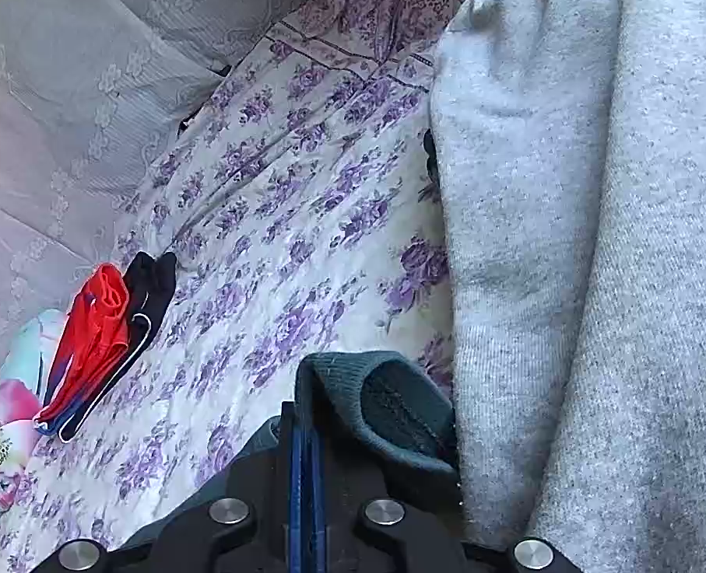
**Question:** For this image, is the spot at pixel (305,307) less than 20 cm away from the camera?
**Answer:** nope

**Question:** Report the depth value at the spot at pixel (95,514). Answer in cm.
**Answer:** ~32.7 cm

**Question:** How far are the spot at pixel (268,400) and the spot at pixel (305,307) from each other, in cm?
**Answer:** ~6.9 cm

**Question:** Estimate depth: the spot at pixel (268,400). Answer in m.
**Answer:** ~0.265 m

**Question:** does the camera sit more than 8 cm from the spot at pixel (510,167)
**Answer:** yep

